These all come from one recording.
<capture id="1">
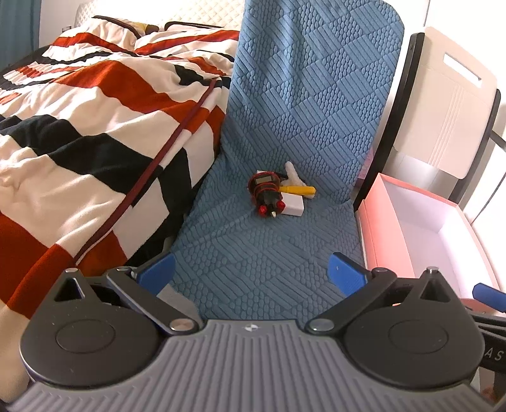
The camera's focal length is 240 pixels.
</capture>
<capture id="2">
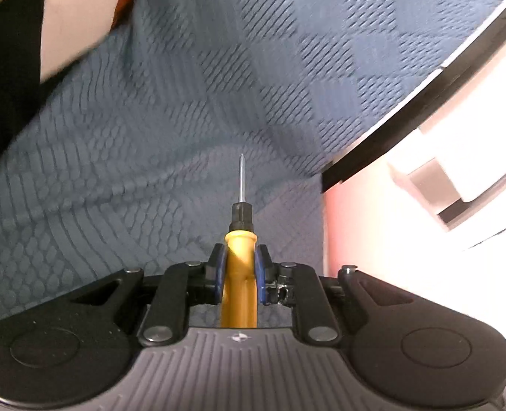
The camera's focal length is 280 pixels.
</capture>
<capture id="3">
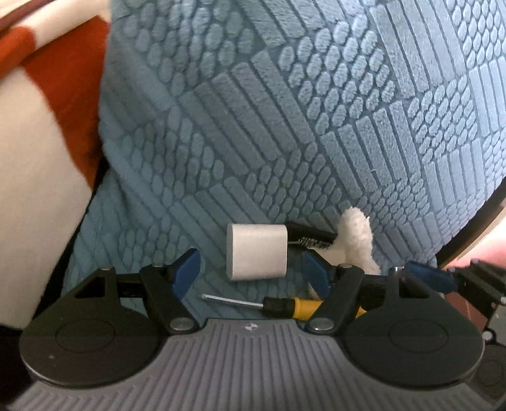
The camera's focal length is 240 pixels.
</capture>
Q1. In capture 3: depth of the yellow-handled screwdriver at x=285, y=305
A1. about 16.4 centimeters

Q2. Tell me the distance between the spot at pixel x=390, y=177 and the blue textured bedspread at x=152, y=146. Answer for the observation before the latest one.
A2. about 31.1 centimeters

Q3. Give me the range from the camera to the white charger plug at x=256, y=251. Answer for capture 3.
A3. about 17.0 centimeters

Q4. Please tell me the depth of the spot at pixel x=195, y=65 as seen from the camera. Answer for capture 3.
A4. about 10.8 centimeters

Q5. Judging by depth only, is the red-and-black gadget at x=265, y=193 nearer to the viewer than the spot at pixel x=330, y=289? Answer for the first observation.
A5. no

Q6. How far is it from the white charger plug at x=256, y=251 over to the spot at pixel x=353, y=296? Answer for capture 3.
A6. about 10.1 centimeters

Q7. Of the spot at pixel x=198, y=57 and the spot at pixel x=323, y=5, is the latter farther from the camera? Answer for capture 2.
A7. no

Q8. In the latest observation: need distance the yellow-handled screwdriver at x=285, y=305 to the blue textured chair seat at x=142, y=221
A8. about 12.2 centimeters

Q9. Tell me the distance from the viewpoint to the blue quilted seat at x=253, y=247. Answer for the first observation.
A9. about 44.3 centimeters

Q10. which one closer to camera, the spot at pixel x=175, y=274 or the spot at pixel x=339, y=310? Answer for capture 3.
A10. the spot at pixel x=339, y=310

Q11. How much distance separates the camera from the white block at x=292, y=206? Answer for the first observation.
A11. about 51.6 centimeters

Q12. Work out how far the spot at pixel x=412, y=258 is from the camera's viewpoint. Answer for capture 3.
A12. about 21.7 centimeters

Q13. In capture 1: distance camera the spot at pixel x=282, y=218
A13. about 51.9 centimeters

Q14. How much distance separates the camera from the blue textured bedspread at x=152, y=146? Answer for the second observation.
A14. about 27.8 centimeters

